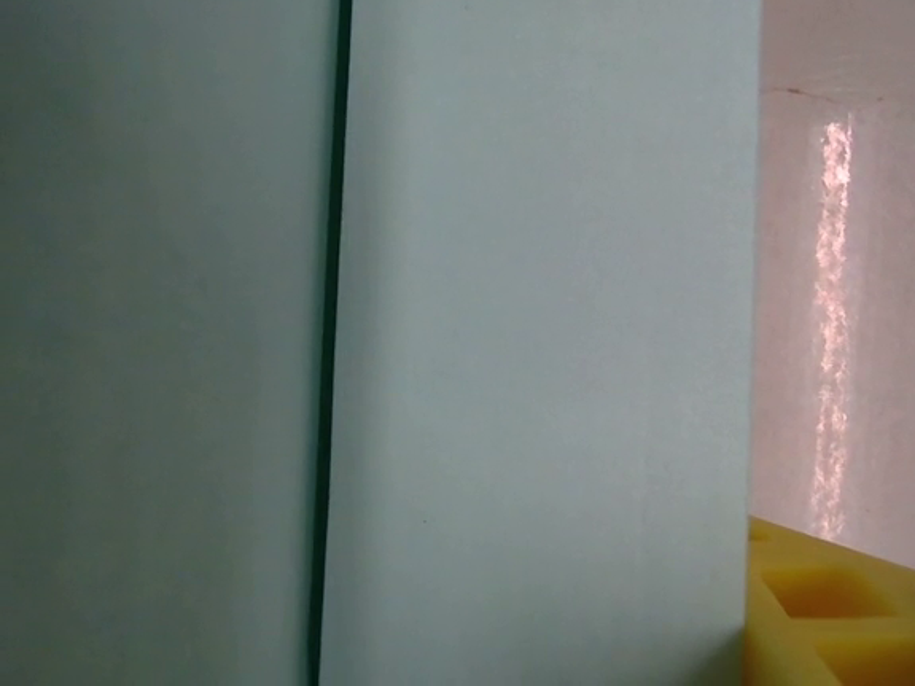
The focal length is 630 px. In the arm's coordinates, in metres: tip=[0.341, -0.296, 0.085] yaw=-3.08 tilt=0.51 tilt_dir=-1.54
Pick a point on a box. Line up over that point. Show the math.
Box: at (541, 306)
Spot straight below the gripper: (520, 536)
Error right in the picture ≈ 0.002 m
Error up in the picture ≈ 0.033 m
Picture right, in the arm's axes = (cos(yaw), sin(yaw)) = (cos(-3.08), sin(-3.08)) = (-0.998, -0.062)
Picture up, in the arm's axes = (-sin(yaw), cos(yaw)) = (0.062, -0.998)
Move = error right × picture right + error up × picture up = 0.002 × (-0.998, -0.062) + 0.033 × (0.062, -0.998) = (0.000, -0.033) m
New position = tip + move = (0.341, -0.296) + (0.000, -0.033) = (0.341, -0.329) m
Length of the move = √(0.000² + (-0.033)²) = 0.033 m
Lined up to begin with (within 0.02 m)? 0.033 ≥ 0.02, so no
